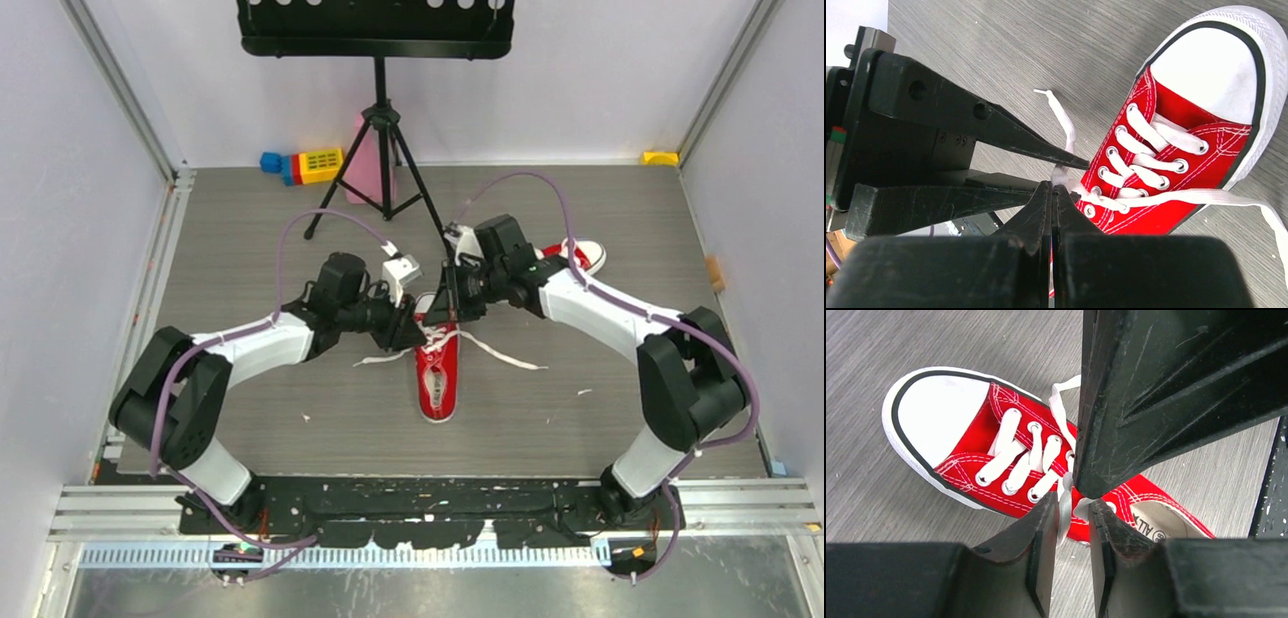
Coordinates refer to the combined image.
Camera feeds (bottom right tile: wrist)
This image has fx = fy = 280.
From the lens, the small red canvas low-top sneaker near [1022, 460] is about 173 mm away.
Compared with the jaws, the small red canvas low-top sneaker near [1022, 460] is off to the left.
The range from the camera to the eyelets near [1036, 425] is 185 mm.
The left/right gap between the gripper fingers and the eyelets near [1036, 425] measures 24 mm left.
